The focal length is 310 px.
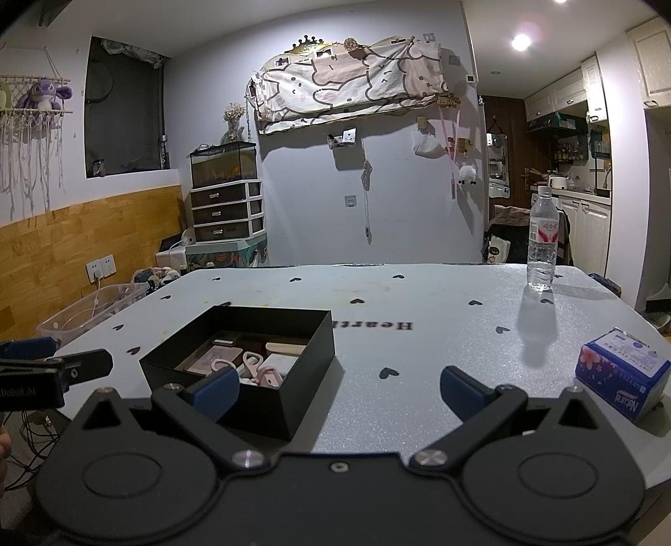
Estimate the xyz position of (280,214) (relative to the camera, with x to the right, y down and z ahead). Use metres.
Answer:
(-0.326, -0.404, 1.603)

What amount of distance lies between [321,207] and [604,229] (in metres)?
1.933

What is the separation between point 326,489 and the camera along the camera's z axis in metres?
0.048

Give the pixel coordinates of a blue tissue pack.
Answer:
(621, 374)

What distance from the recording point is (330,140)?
4.563 feet

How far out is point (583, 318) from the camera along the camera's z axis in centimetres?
44.6

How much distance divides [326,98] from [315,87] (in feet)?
0.296

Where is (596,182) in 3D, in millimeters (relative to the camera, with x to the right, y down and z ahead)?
(1840, -787, 1590)

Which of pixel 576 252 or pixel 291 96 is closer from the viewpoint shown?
pixel 291 96

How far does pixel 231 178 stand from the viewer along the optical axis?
138.0 cm

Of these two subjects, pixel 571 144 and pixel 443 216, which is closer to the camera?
pixel 443 216

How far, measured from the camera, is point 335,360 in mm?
426

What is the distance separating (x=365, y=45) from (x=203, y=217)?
3.919 feet

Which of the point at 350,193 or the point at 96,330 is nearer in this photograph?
the point at 96,330

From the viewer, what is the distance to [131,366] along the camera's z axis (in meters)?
0.421

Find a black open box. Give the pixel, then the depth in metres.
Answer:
(294, 403), 0.296 metres

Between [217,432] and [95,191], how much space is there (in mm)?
1539

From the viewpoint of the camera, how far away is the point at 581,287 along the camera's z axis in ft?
1.880

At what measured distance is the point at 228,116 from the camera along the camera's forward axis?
1.347m

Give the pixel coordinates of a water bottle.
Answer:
(543,240)
